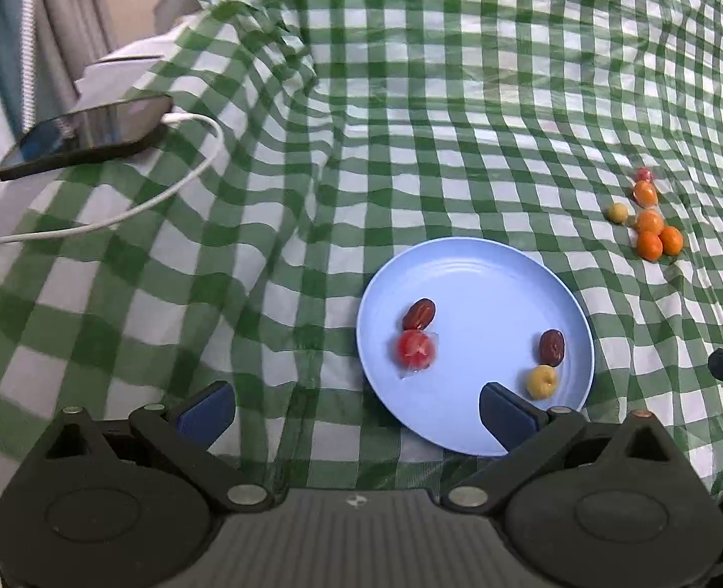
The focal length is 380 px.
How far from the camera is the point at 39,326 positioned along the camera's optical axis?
0.460ft

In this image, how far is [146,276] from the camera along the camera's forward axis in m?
0.197

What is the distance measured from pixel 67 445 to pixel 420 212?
373mm

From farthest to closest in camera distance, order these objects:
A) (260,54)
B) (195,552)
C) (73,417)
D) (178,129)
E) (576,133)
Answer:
(576,133) > (260,54) > (178,129) > (73,417) > (195,552)

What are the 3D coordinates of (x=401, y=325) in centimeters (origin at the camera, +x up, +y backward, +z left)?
(-2.5, -30.6, -3.2)

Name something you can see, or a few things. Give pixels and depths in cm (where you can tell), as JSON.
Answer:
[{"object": "dark phone", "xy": [88, 135], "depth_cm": 20.7}, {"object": "small yellow fruit", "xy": [541, 382], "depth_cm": 25.8}, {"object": "white cable", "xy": [193, 173]}, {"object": "red wrapped fruit", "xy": [413, 349], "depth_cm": 27.0}, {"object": "light blue plate", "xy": [492, 279], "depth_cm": 33.2}]

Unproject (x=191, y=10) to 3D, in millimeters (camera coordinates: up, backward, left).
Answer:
(457, -430, 273)

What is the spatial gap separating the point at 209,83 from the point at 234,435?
320 mm

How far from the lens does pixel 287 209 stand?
30.8 centimetres

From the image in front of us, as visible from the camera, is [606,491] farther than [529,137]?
No

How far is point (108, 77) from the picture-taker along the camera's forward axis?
284 mm

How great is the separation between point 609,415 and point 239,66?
0.488 metres

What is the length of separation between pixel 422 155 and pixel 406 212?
0.372 ft

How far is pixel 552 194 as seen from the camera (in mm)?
417

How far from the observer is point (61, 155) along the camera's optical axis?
193mm

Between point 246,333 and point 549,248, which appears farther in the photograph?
point 549,248

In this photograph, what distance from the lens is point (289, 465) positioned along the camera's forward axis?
233 millimetres

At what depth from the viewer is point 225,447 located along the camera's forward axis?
19.5cm
